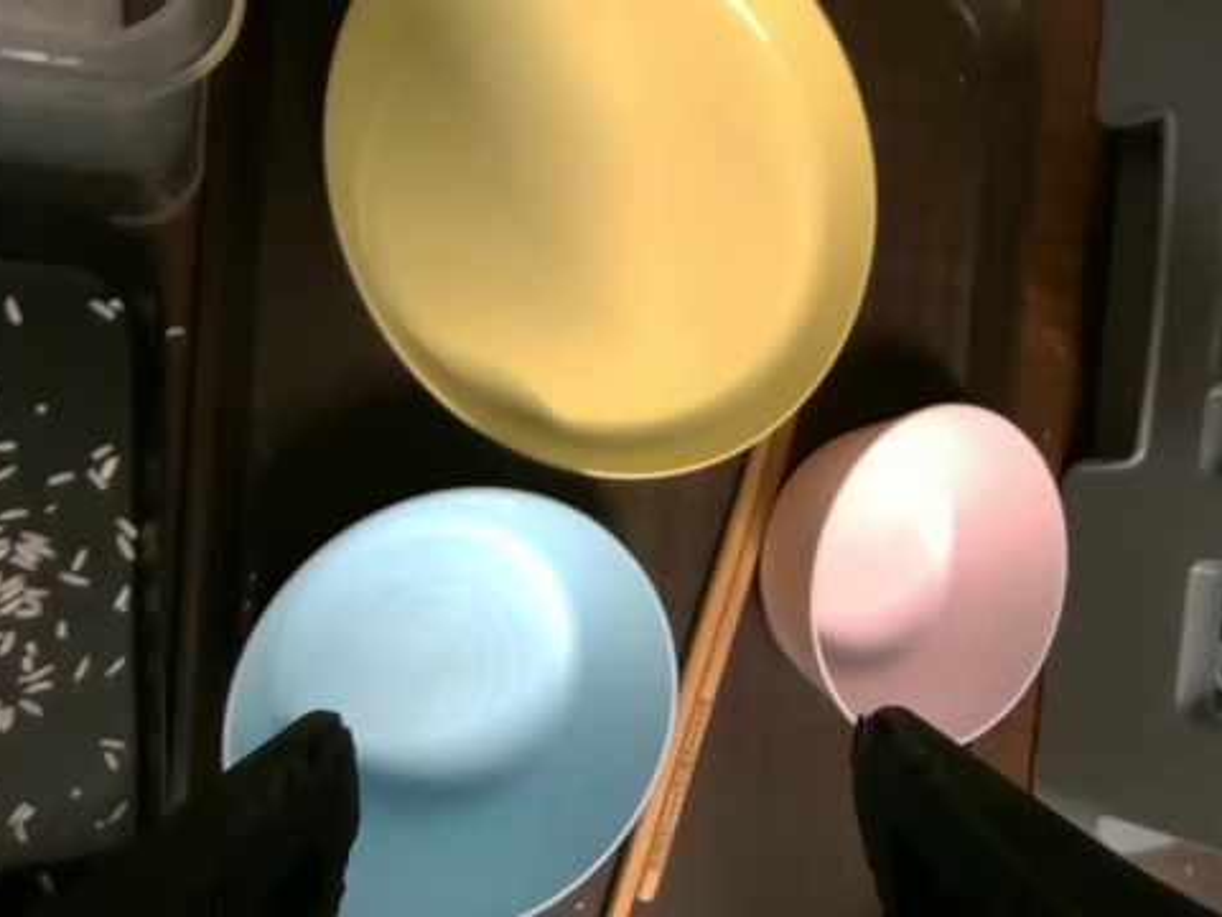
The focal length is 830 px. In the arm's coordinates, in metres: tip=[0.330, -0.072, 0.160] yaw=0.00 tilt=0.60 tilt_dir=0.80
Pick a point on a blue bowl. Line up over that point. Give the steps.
Blue bowl: at (446, 701)
Where the gripper would land: (358, 554)
Error right in the picture ≈ 0.027 m
Error up in the picture ≈ -0.048 m
Picture right, in the arm's axes = (cos(yaw), sin(yaw)) = (cos(0.00), sin(0.00)) = (1.000, 0.000)
Picture up, in the arm's axes = (-sin(yaw), cos(yaw)) = (0.000, 1.000)
Move = error right * picture right + error up * picture up = 0.027 * (1.000, 0.000) + (-0.048) * (0.000, 1.000) = (0.027, -0.048) m
New position = tip + move = (0.330, -0.072) + (0.027, -0.048) = (0.357, -0.120) m
Length of the move = sqrt(0.027^2 + (-0.048)^2) = 0.055 m
Lined up before moving (within 0.02 m)? 0.055 >= 0.02, so no
